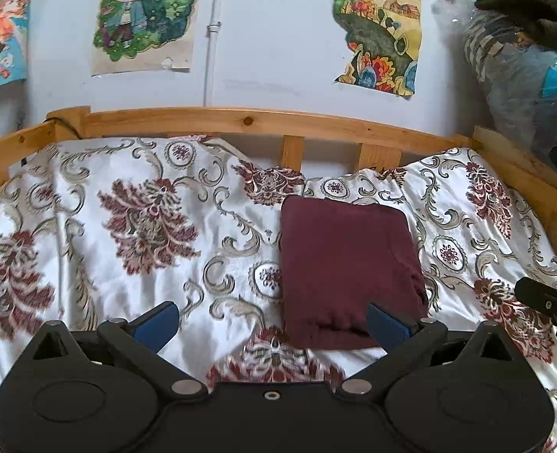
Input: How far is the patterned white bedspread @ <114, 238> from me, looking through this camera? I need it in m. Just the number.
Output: 0.338
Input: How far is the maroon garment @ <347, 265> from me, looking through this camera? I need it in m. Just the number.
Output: 0.353
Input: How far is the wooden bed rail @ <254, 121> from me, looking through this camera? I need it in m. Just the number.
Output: 0.599
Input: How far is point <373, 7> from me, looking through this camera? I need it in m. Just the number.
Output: 0.556
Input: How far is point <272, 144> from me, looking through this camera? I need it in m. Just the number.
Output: 0.649
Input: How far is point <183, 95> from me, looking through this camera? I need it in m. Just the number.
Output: 0.604
